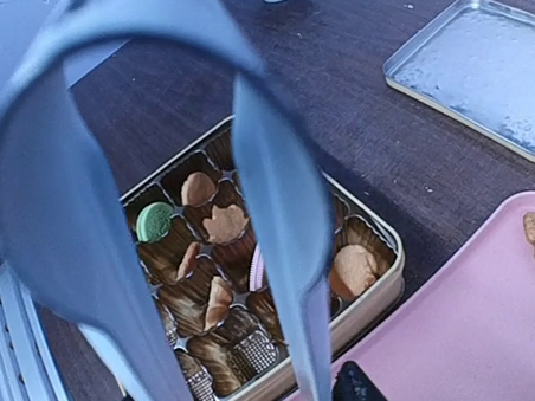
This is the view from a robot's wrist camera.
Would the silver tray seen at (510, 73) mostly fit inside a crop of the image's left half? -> no
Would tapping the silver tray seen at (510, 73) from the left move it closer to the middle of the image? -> no
